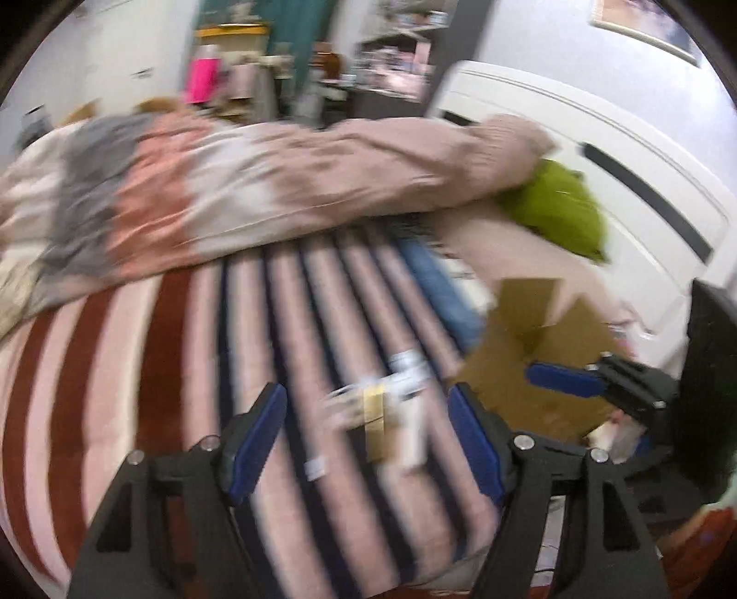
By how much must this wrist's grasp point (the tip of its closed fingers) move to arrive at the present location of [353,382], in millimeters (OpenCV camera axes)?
(-16, 51, 209)

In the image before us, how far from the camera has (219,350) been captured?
31.8cm

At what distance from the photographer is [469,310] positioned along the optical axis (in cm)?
48.7

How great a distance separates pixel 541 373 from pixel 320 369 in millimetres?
248

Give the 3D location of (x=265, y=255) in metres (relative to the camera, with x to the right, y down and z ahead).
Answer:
(-0.180, -0.099, 0.470)

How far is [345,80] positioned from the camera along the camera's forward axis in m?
1.413

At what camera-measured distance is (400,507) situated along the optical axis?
0.791 feet

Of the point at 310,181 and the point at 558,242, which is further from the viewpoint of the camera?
the point at 558,242

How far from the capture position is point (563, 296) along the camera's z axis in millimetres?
440

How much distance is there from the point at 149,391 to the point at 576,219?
2.921ft

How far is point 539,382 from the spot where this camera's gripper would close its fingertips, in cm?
15.0

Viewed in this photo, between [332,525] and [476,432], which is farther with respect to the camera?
[332,525]

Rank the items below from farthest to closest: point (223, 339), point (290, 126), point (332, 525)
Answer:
point (290, 126)
point (223, 339)
point (332, 525)

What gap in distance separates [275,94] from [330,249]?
1.596 meters

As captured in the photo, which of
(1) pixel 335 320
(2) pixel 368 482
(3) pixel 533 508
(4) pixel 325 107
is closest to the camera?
(3) pixel 533 508

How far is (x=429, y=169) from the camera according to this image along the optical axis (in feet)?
1.624

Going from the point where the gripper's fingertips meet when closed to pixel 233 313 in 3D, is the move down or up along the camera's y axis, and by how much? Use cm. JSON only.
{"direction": "up", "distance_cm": 3.4}

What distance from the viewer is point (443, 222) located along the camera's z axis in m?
0.630

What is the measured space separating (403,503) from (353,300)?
30.1 centimetres

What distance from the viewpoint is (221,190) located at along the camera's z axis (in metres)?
0.396

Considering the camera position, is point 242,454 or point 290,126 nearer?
point 242,454

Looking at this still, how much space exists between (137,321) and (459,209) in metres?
0.689

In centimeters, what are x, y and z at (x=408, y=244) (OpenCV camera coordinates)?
(9.0, -14.6, 59.9)

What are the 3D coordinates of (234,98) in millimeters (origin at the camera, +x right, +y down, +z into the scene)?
(-1081, -1736, 1612)

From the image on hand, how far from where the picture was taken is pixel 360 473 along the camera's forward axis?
261 millimetres

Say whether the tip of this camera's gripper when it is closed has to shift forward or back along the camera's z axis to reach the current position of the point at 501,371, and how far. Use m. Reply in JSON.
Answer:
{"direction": "forward", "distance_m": 0.118}

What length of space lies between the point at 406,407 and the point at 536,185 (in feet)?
2.135
